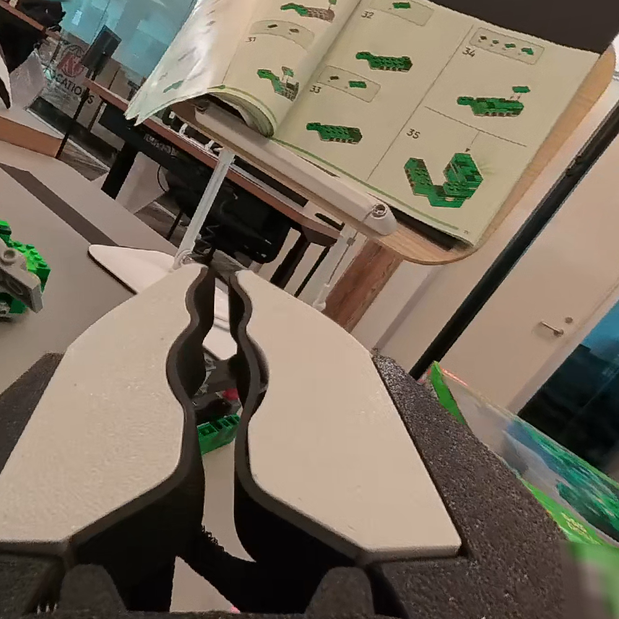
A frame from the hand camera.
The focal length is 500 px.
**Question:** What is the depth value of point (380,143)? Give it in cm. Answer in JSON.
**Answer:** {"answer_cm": 42.7}

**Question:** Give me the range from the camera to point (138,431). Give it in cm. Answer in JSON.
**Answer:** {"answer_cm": 7.5}

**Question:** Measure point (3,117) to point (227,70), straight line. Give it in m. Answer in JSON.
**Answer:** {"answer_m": 0.394}

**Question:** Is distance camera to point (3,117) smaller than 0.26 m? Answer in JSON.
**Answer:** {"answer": false}

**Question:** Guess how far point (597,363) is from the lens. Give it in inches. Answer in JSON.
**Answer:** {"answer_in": 143.5}

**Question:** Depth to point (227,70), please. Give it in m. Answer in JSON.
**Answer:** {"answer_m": 0.386}

